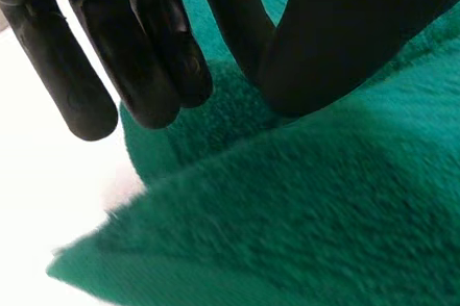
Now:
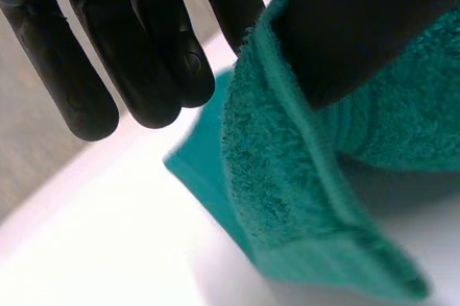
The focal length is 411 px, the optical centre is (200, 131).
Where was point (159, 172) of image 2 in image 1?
hidden
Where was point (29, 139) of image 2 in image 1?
out of view
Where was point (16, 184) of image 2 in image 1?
out of view
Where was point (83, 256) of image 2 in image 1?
[31, 122]
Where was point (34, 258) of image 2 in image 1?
out of view
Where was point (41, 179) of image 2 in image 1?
out of view
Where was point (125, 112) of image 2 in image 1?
out of view
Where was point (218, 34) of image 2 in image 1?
out of view
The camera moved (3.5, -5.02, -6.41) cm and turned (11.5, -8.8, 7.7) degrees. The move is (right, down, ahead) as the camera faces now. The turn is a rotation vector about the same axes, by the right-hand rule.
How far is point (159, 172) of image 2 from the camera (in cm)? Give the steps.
In image 1: hidden, so can't triangulate
Estimated depth: about 45.4 cm
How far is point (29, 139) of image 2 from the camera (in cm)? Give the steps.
In image 1: out of view, so can't triangulate
Estimated depth: about 68.0 cm
